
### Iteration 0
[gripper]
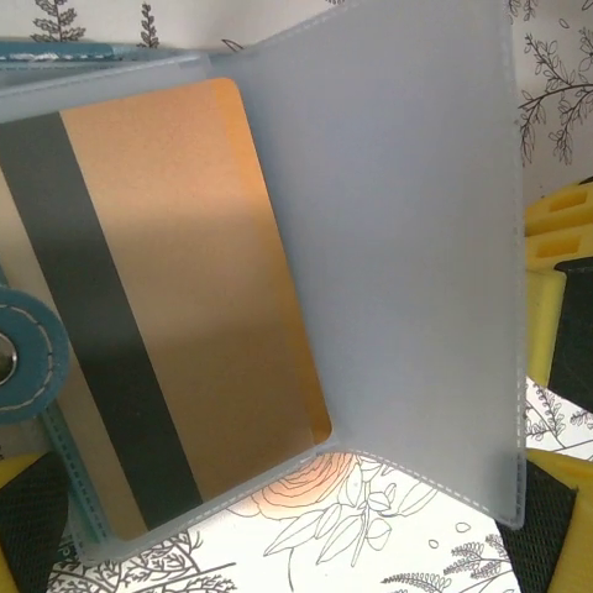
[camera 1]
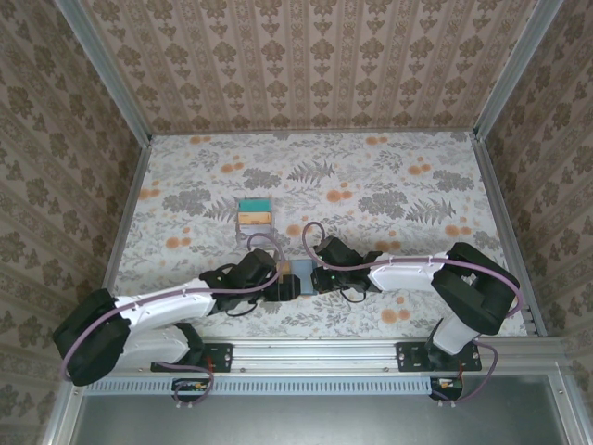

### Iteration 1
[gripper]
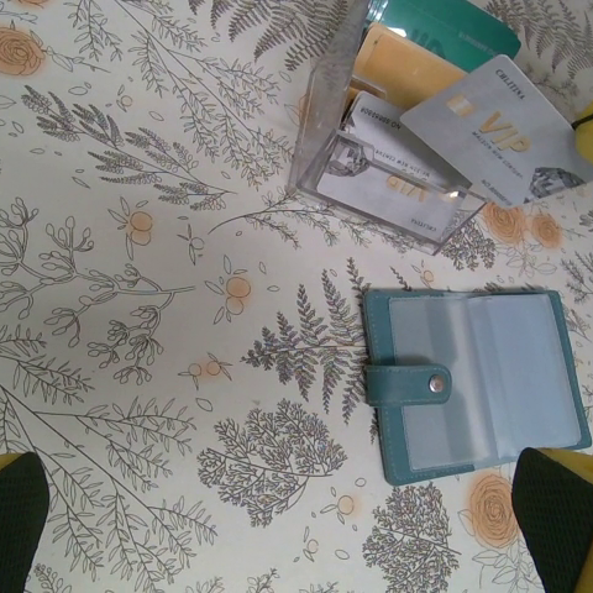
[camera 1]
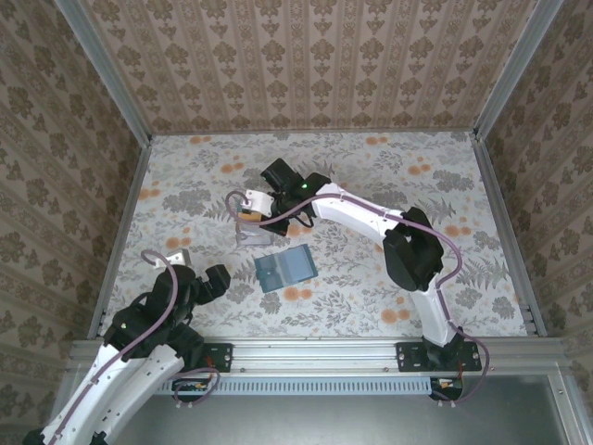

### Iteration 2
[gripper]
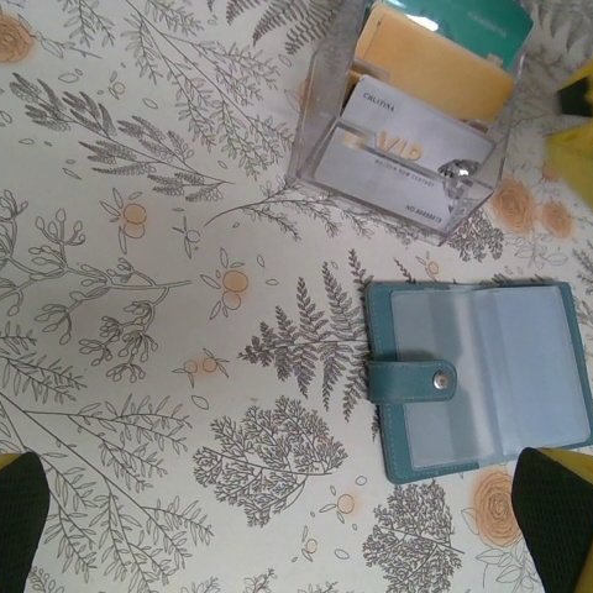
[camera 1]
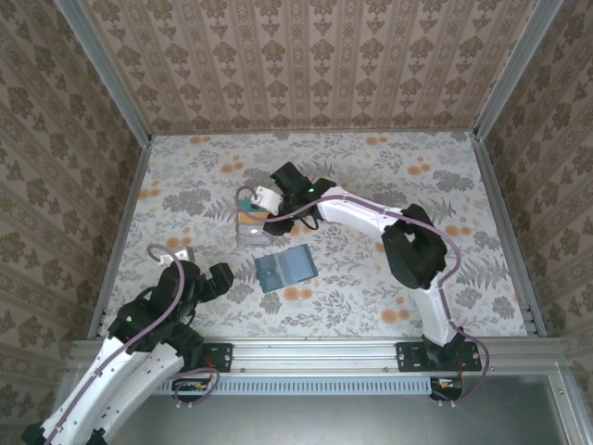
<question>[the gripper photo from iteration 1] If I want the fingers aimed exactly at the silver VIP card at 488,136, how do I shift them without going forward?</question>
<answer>About 98 mm to the right and 42 mm up.</answer>
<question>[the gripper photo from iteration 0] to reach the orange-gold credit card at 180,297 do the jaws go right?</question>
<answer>No.</answer>
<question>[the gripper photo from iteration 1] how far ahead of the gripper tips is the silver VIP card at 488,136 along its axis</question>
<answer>Roughly 161 mm.</answer>
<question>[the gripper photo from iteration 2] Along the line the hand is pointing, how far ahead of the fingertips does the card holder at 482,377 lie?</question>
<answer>Approx. 154 mm.</answer>
